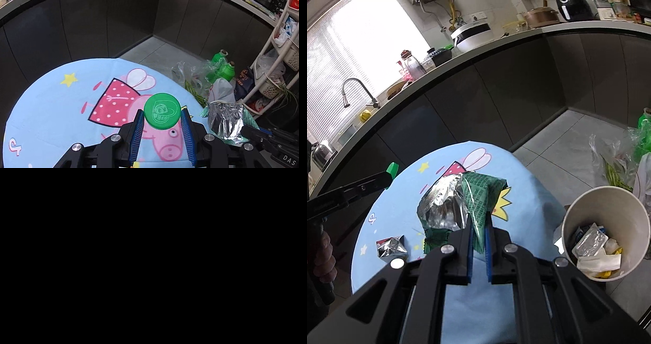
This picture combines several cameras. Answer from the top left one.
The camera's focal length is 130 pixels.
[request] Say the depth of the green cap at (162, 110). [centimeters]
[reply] About 12.0 cm.
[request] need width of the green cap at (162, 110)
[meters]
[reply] About 0.035 m.
